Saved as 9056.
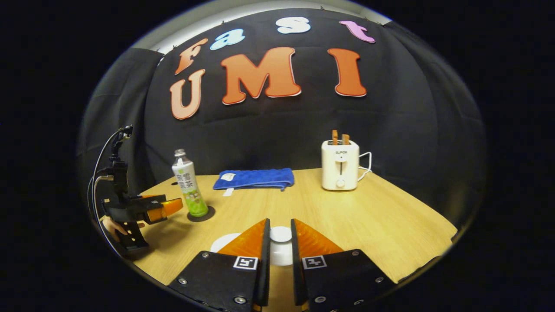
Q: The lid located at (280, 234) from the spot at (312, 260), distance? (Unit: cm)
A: That's roughly 5.9 cm.
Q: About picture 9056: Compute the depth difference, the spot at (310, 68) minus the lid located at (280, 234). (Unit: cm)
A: Just about 37.4 cm.
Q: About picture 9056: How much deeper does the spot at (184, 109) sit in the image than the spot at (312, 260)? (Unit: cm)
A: I'd say 50.5 cm.
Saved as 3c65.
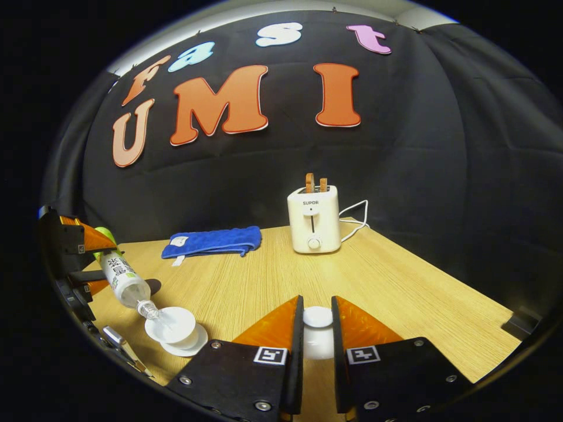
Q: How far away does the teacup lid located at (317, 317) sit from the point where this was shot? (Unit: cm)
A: Close to 11.2 cm.
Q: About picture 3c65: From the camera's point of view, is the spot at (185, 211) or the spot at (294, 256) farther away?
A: The spot at (185, 211) is further.
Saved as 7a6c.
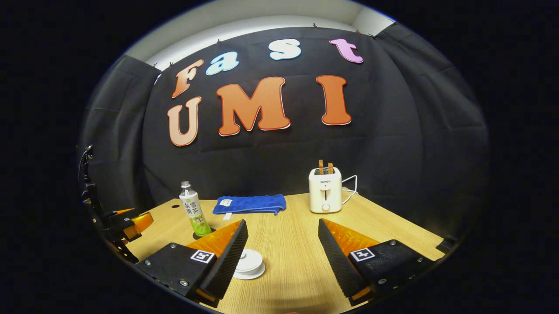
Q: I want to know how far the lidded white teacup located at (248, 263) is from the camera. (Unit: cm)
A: 18.3 cm.
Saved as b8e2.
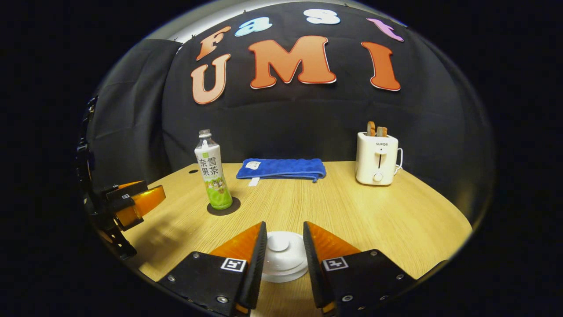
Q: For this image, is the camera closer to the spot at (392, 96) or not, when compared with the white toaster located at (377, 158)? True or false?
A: false
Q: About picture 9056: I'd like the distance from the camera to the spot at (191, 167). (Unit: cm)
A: It's roughly 29.5 cm from the lens.
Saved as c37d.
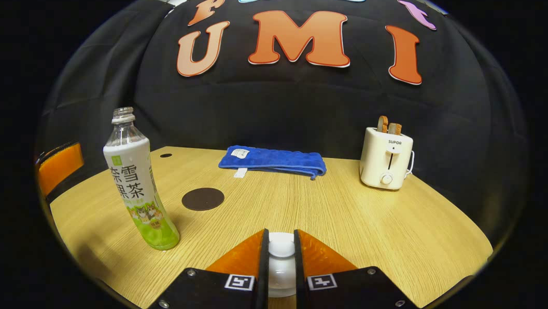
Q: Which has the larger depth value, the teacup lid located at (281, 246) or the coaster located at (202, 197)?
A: I think the coaster.
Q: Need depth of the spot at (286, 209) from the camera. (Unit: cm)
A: Close to 29.3 cm.
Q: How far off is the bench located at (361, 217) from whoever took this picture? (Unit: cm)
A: Close to 25.8 cm.
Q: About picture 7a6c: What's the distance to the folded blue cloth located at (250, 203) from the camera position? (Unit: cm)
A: Its depth is about 57.3 cm.
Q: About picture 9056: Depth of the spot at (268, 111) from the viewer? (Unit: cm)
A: It's about 58.5 cm away.
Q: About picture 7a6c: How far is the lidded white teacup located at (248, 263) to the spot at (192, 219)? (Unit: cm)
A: 23.6 cm
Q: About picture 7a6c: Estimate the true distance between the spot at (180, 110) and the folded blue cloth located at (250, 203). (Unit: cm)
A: Around 70.8 cm, point to point.
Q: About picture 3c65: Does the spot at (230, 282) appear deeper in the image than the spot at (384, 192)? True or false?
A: false
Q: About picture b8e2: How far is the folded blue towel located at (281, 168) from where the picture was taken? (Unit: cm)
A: The depth is 51.7 cm.
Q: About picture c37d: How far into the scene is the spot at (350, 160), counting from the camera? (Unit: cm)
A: That's 60.5 cm.
